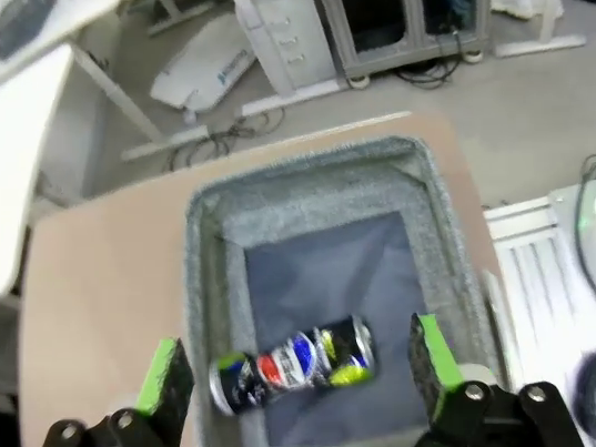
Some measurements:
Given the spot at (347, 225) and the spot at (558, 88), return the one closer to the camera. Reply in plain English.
Between the spot at (347, 225) and the spot at (558, 88), the lens is nearest to the spot at (347, 225).
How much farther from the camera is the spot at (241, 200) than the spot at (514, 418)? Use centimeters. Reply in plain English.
The spot at (241, 200) sits deeper in the scene than the spot at (514, 418), by 30.3 cm.
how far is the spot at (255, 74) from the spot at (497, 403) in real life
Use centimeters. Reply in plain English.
The estimated distance from the spot at (255, 74) to the spot at (497, 403) is 186.2 cm.
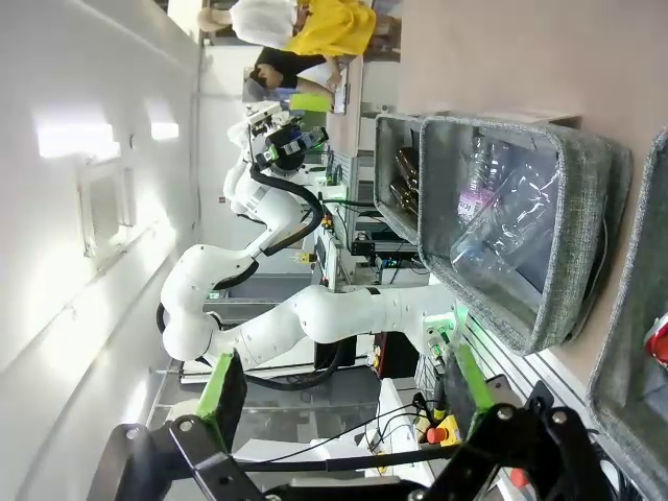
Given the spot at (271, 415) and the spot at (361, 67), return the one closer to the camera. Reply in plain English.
Between the spot at (271, 415) and the spot at (361, 67), the lens is nearest to the spot at (361, 67).
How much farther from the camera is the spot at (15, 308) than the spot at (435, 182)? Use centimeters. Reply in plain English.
The spot at (15, 308) sits deeper in the scene than the spot at (435, 182), by 90.9 cm.
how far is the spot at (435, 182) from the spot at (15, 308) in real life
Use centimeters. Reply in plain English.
The estimated distance from the spot at (435, 182) to the spot at (15, 308) is 206.2 cm.
